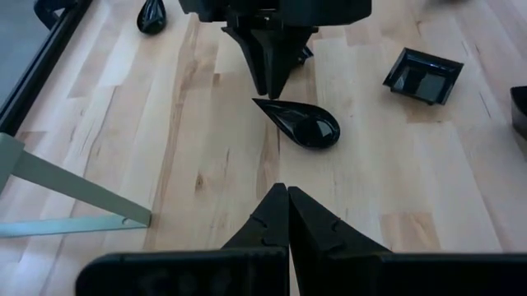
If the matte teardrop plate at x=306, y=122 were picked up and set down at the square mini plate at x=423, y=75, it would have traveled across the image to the right.
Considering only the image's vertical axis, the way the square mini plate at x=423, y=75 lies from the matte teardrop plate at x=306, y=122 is up.
